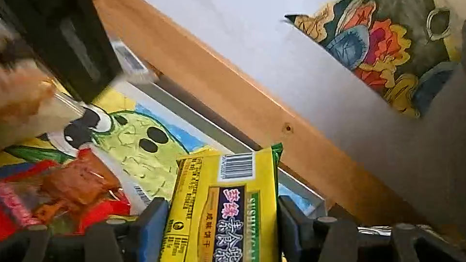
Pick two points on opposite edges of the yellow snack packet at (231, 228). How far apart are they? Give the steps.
Physical span ≈ 4.1 cm
Edges: (166, 228), (276, 228)
Span in the image = 276 − 166 = 110 px
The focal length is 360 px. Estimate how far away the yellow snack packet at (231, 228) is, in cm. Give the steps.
Depth = focal length × physical span / span in the image = 360 × 4.1 / 110 = 13.4 cm
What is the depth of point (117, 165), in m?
0.301
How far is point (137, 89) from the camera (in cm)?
40.0
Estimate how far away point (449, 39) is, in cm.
43.3
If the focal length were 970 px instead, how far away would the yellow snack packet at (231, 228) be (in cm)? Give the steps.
Depth = focal length × physical span / span in the image = 970 × 4.1 / 110 = 36.2 cm
